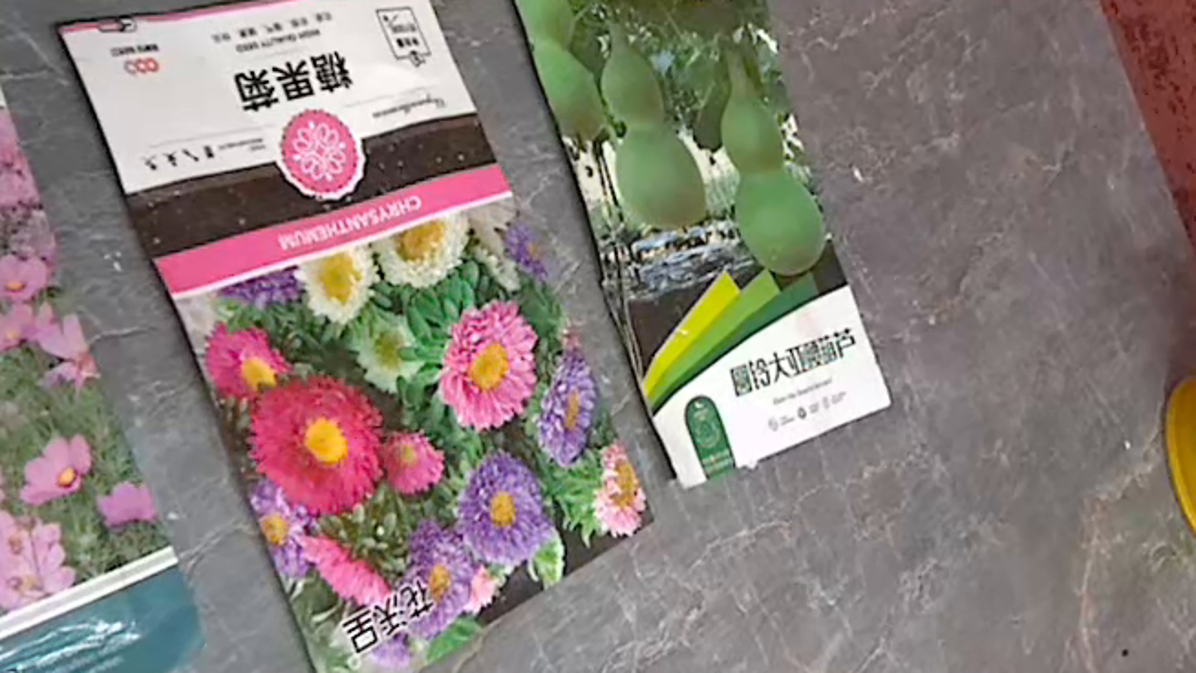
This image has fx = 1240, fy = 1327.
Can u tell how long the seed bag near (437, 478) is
17.0 centimetres
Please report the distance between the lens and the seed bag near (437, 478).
33.7 centimetres
